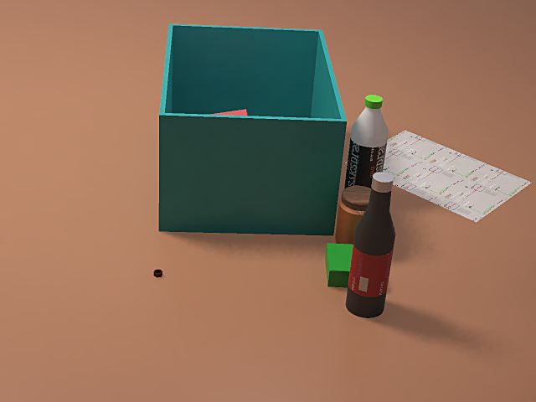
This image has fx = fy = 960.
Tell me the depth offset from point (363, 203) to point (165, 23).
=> 0.90 meters
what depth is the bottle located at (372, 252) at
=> 1.41 meters
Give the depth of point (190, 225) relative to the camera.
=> 1.63 meters
